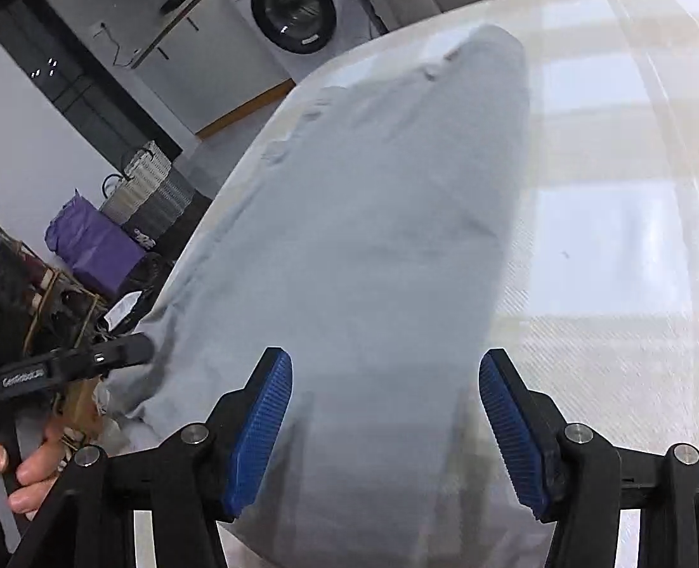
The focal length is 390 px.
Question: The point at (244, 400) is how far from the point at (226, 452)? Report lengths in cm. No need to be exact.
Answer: About 2 cm apart.

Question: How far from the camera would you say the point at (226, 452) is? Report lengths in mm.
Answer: 77 mm, roughly.

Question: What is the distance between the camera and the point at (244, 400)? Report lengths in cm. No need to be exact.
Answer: About 10 cm from the camera.

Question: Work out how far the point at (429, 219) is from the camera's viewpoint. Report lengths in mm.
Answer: Estimated at 209 mm.

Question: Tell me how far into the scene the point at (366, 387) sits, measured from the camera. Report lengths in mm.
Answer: 175 mm from the camera.

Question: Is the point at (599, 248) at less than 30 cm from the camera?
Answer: yes

